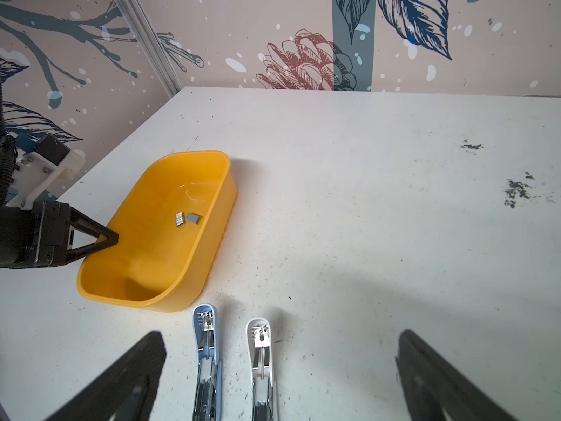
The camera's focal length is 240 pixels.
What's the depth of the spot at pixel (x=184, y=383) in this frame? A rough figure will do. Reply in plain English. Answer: I'd estimate 27cm.
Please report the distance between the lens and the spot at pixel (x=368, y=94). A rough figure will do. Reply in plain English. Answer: I'd say 51cm.
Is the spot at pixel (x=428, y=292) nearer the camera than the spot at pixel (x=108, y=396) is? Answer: no
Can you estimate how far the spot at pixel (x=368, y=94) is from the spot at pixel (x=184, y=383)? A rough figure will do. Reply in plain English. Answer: Just about 57cm.
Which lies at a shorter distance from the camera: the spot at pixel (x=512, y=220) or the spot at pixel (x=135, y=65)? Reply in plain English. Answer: the spot at pixel (x=512, y=220)
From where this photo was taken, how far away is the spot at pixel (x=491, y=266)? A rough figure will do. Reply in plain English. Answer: 27cm or so.
